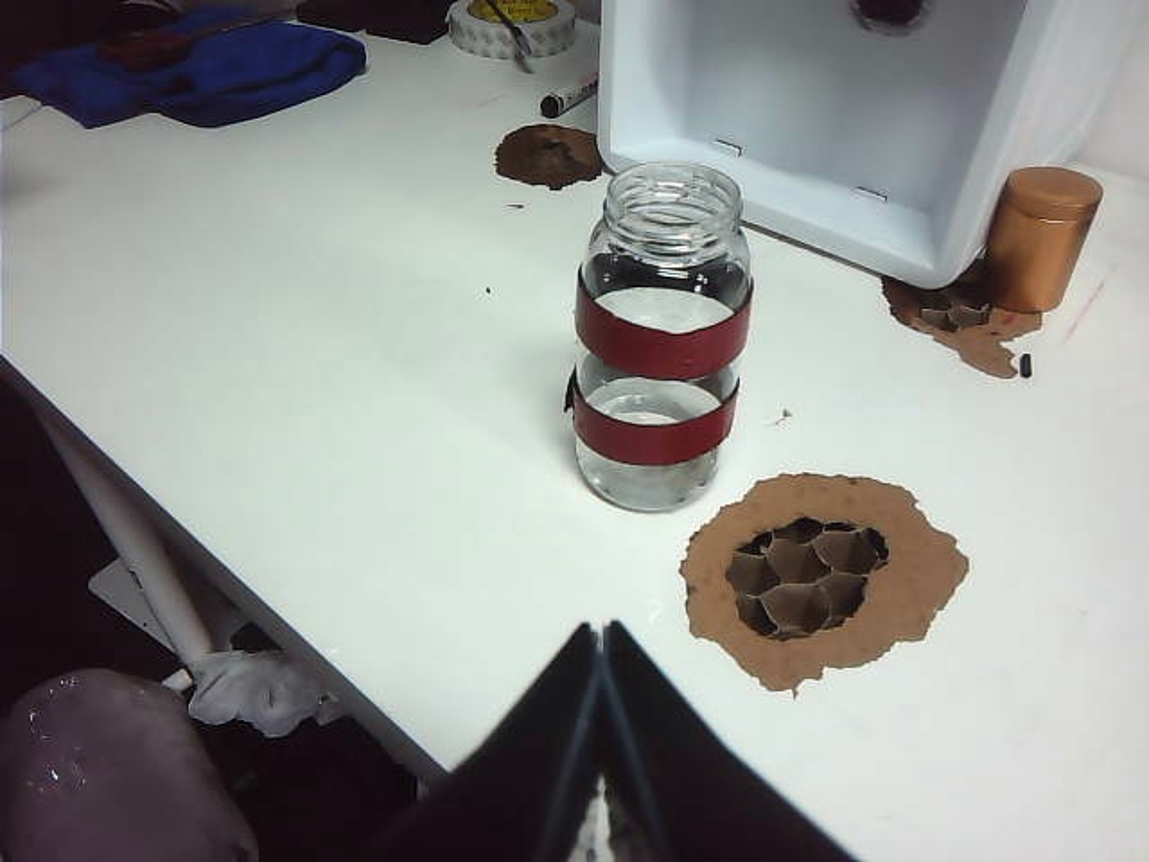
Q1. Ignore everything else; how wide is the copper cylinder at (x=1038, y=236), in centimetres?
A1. About 4.8 centimetres

